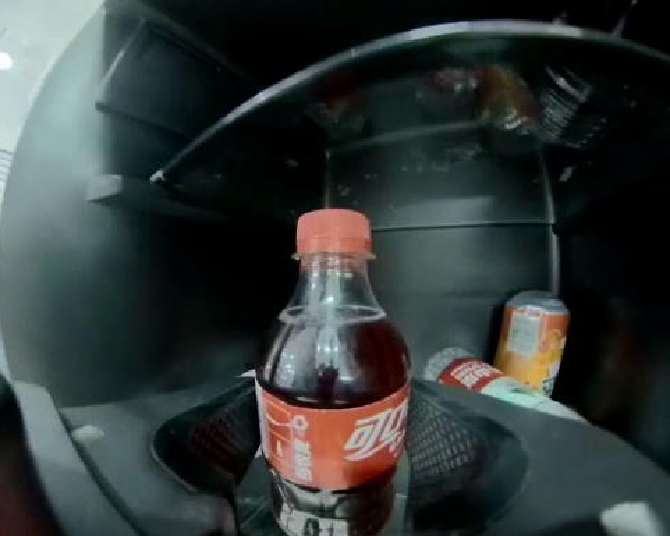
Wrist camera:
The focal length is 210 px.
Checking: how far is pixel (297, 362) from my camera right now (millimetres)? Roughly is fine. approximately 61mm
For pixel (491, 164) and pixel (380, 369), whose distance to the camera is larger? pixel (491, 164)
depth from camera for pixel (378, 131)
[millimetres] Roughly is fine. approximately 242mm
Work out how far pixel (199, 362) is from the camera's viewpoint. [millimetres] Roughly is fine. approximately 138mm
